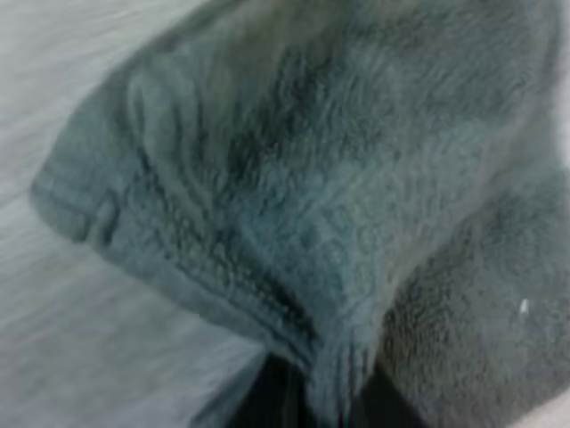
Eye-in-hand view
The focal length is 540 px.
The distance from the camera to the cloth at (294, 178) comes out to 11.1 cm.
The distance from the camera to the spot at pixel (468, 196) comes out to 13.5 cm.
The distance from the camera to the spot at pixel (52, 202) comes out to 10.0 cm.
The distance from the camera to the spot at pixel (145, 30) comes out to 13.5 cm.
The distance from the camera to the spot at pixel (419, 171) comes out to 12.6 cm.
